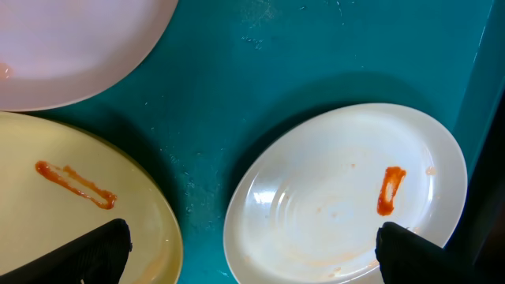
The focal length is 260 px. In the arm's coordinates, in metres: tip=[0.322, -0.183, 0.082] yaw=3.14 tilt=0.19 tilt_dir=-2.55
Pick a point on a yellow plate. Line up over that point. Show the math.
Yellow plate: pixel (48, 216)
Going straight down, the gripper lands at: (232, 148)
Offset right in the image ≈ -0.125 m
Offset up in the image ≈ -0.042 m
Image right, in the arm's axes = (cos(yaw), sin(yaw)) = (cos(3.14), sin(3.14)) = (-1.000, 0.002)
Image up, in the arm's axes = (-sin(yaw), cos(yaw)) = (-0.002, -1.000)
Move = offset right · image right + offset up · image up = -0.125 · (-1.000, 0.002) + (-0.042) · (-0.002, -1.000) = (0.125, 0.042) m
Goal = tip + move = (0.322, -0.183) + (0.125, 0.042) = (0.447, -0.141) m
Length of the move = √(0.125² + 0.042²) = 0.132 m
Lined up before moving (within 0.02 m)? 0.132 ≥ 0.02, so no
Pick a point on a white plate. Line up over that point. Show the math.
White plate: pixel (304, 222)
Going straight down, the gripper lands at: (232, 148)
Offset right in the image ≈ 0.055 m
Offset up in the image ≈ -0.064 m
Image right, in the arm's axes = (cos(yaw), sin(yaw)) = (cos(3.14), sin(3.14)) = (-1.000, 0.002)
Image up, in the arm's axes = (-sin(yaw), cos(yaw)) = (-0.002, -1.000)
Move = offset right · image right + offset up · image up = 0.055 · (-1.000, 0.002) + (-0.064) · (-0.002, -1.000) = (-0.055, 0.064) m
Goal = tip + move = (0.322, -0.183) + (-0.055, 0.064) = (0.267, -0.119) m
Length of the move = √((-0.055)² + 0.064²) = 0.084 m
Lined up before moving (within 0.02 m)? 0.084 ≥ 0.02, so no
